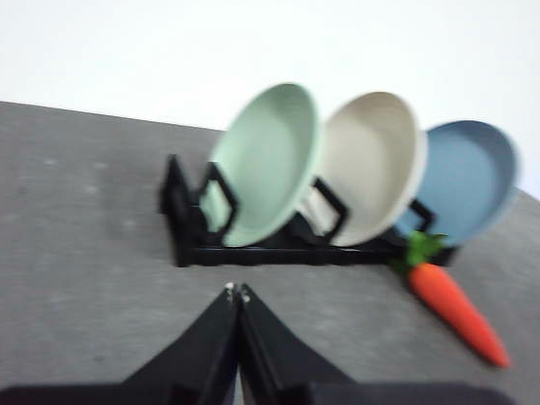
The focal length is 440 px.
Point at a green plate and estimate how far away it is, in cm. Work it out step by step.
Pixel: (266, 163)
Edges: (222, 243), (302, 87)
Size in pixels = √((302 - 222)² + (243 - 87)²) = 175 px
True size ≈ 19.9 cm
Distance from the camera = focal length · true size / size in pixels = 440 · 19.9 / 175 = 50.0 cm
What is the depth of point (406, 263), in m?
0.581
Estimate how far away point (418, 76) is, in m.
0.951
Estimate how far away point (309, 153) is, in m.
0.479
